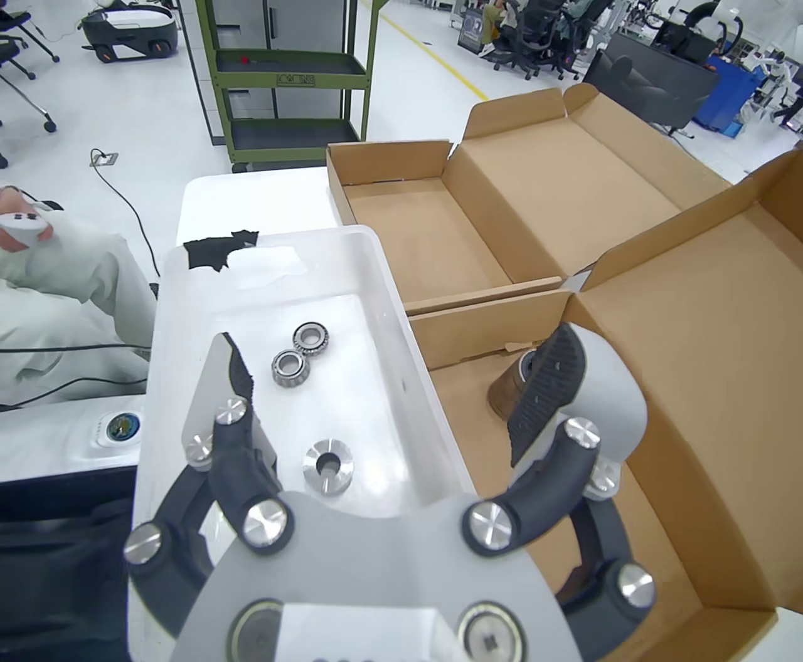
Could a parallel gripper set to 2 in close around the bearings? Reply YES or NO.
YES
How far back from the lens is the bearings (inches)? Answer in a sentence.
From the look of it, the bearings are 12 in from the camera.
